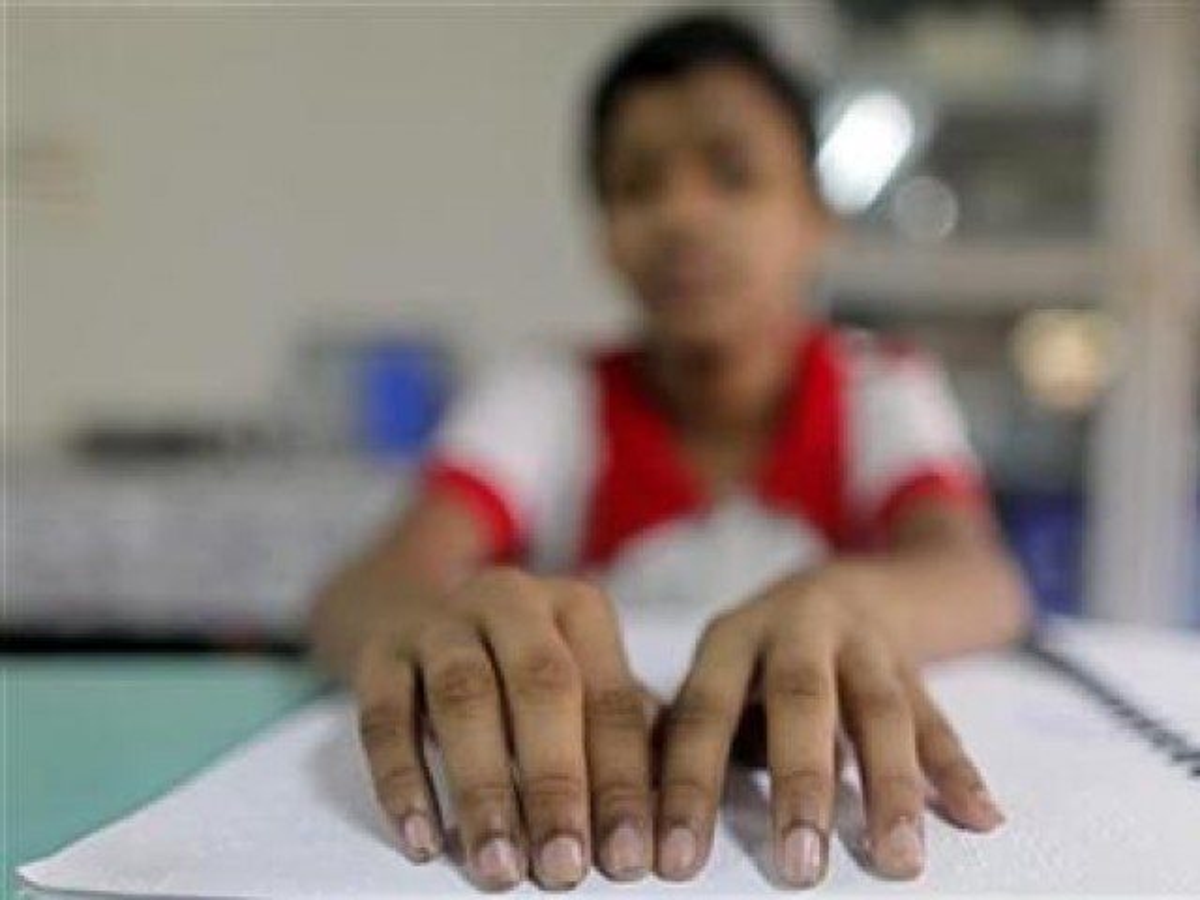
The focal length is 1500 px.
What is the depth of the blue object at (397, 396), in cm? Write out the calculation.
Edge pixels: (401, 335), (401, 457)
Actual size ≈ 19.5 cm
Size in pixels = 457 − 335 = 122 px
Distance = focal length × actual size ÷ size in pixels = 1500 × 19.5 ÷ 122 = 239.8 cm
